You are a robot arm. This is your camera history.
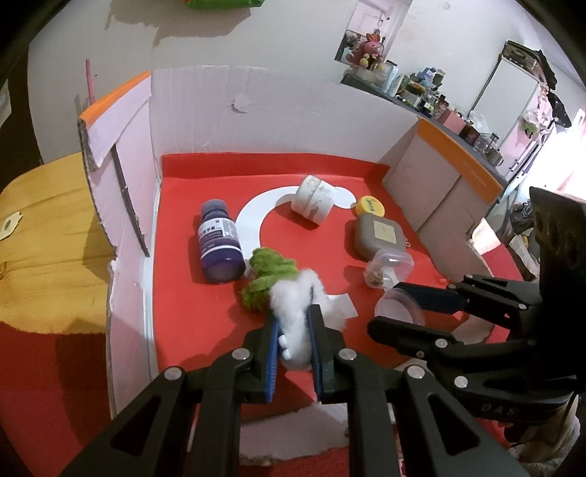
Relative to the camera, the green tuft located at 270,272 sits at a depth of 0.134 m.
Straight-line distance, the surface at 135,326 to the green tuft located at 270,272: 0.086 m.
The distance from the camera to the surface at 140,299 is 0.111 m.
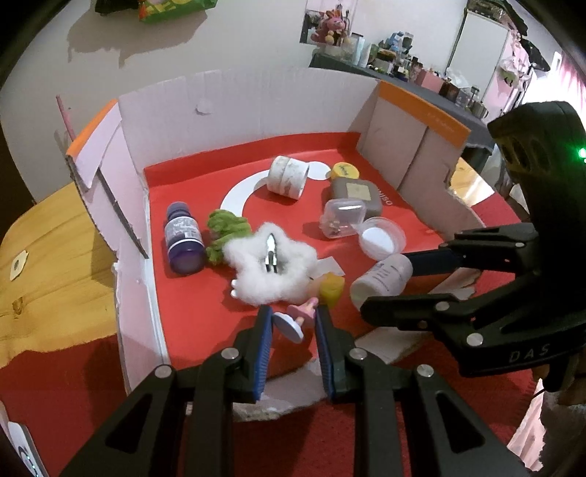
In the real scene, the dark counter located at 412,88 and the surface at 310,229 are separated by 1.010 m, point to point.
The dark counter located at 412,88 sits 0.686 m from the camera.
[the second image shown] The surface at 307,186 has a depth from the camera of 0.220 m.
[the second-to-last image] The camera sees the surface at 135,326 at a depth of 0.094 m.
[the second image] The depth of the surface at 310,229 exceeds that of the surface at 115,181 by 0.079 m.
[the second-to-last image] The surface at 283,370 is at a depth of 0.117 m.
